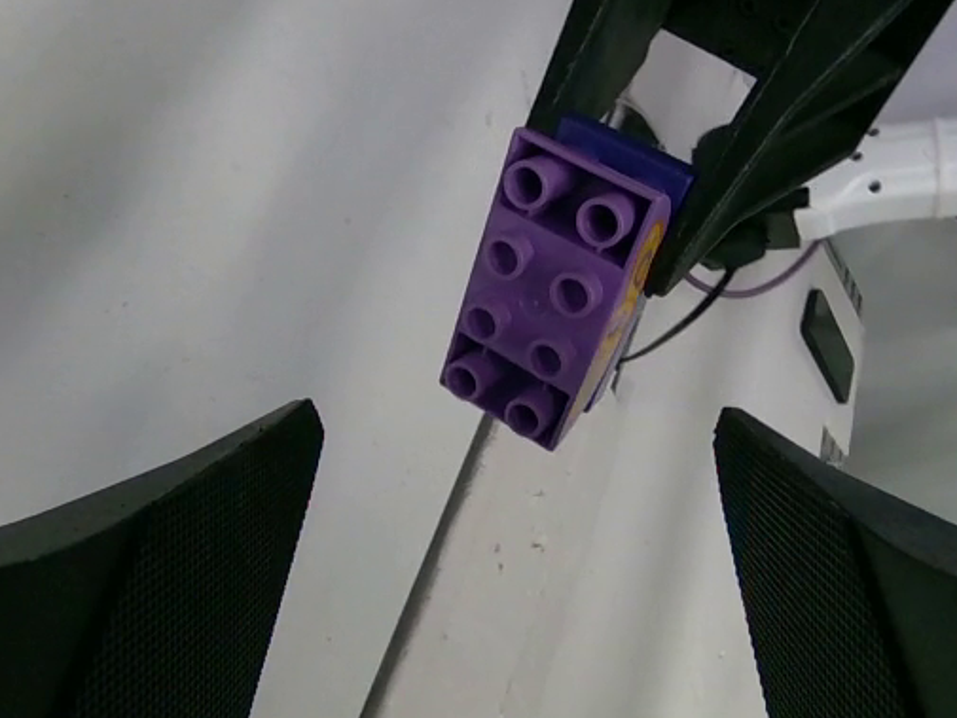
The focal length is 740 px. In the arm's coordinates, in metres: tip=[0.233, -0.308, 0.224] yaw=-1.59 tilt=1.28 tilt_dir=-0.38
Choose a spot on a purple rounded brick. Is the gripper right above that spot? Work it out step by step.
Purple rounded brick: at (607, 216)
Spot straight below the gripper: (500, 419)
Error right in the image ≈ -0.005 m, after correcting for the viewing angle (in raw pixels, the point is right of the landing spot)
Error up in the image ≈ 0.036 m
Image right, in the arm's axes = (cos(yaw), sin(yaw)) = (cos(-1.59), sin(-1.59)) = (-0.019, -1.000)
Image up, in the arm's axes = (-sin(yaw), cos(yaw)) = (1.000, -0.019)
Move = error right × image right + error up × image up = -0.005 × (-0.019, -1.000) + 0.036 × (1.000, -0.019) = (0.036, 0.004) m
Goal = tip + move = (0.233, -0.308) + (0.036, 0.004) = (0.269, -0.304) m
Length of the move = √(0.036² + 0.004²) = 0.036 m
Lined up (within 0.02 m)? 0.036 ≥ 0.02, so no
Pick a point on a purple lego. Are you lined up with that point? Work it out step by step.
Purple lego: at (573, 235)
Spot straight below the gripper: (500, 419)
Error right in the image ≈ -0.008 m, after correcting for the viewing angle (in raw pixels, the point is right of the landing spot)
Error up in the image ≈ 0.032 m
Image right, in the arm's axes = (cos(yaw), sin(yaw)) = (cos(-1.59), sin(-1.59)) = (-0.019, -1.000)
Image up, in the arm's axes = (-sin(yaw), cos(yaw)) = (1.000, -0.019)
Move = error right × image right + error up × image up = -0.008 × (-0.019, -1.000) + 0.032 × (1.000, -0.019) = (0.032, 0.007) m
Goal = tip + move = (0.233, -0.308) + (0.032, 0.007) = (0.265, -0.301) m
Length of the move = √(0.032² + 0.007²) = 0.033 m
Lined up (within 0.02 m)? 0.033 ≥ 0.02, so no
